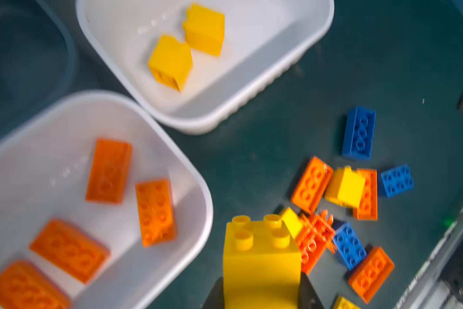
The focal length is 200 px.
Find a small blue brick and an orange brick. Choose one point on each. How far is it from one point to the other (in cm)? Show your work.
Small blue brick: pixel (350, 253), depth ~ 25.8 cm
Orange brick: pixel (64, 246), depth ~ 19.5 cm
Offset across the image ~ 31.8 cm
Depth offset = 25.8 - 19.5 = 6.3 cm
Distance = sqrt(offset across the image**2 + depth offset**2) = sqrt(31.8**2 + 6.3**2) = 32.4 cm
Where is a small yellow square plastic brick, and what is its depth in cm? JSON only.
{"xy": [170, 63], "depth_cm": 21.2}
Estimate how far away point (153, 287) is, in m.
0.162
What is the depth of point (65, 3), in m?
0.222
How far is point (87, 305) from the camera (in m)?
0.202
